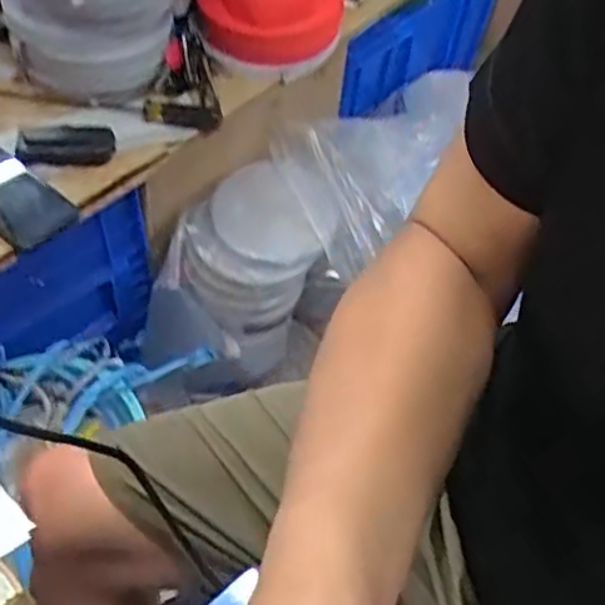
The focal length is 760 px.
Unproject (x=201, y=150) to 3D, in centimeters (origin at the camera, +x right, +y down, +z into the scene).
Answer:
(-13.3, -19.9, 99.1)

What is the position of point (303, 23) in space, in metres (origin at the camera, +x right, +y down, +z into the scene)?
(0.002, -0.376, 1.018)

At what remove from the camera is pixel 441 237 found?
0.380m

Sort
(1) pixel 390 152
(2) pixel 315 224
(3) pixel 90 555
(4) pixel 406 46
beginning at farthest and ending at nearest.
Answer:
(4) pixel 406 46
(1) pixel 390 152
(2) pixel 315 224
(3) pixel 90 555

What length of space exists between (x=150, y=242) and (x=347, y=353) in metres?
0.785

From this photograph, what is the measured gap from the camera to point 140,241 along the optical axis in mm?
1064

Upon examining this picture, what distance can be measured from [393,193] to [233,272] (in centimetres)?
26.6

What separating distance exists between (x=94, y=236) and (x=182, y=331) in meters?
0.222

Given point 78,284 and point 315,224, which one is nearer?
point 78,284

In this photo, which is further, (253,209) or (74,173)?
(253,209)

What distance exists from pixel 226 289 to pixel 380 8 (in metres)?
0.514

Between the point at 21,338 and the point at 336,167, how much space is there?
0.513m

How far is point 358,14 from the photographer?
110.8 centimetres

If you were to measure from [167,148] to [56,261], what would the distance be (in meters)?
0.193

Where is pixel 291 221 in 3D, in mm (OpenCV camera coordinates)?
(-17, -120, 1123)

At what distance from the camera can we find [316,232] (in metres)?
1.116

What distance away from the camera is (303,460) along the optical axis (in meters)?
0.310

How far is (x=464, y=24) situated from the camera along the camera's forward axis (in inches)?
61.35

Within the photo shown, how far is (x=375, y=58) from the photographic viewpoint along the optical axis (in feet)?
4.516

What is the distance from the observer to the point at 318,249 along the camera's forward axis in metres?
1.122

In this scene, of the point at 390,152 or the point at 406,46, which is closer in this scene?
the point at 390,152

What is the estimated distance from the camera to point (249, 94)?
994 millimetres

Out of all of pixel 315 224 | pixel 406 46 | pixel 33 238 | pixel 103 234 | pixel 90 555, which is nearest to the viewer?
pixel 90 555
